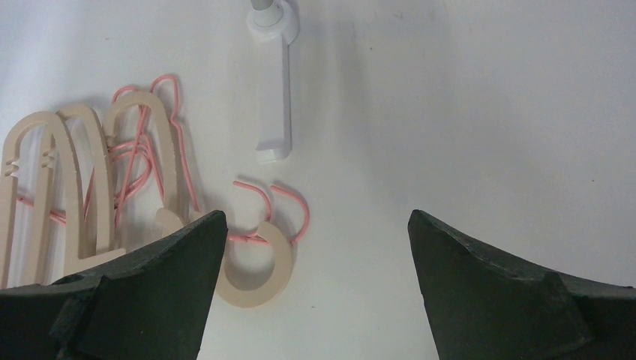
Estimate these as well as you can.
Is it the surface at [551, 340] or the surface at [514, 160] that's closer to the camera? surface at [551, 340]
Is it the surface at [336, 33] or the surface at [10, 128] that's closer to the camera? surface at [336, 33]
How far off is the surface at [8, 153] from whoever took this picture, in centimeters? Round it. 40
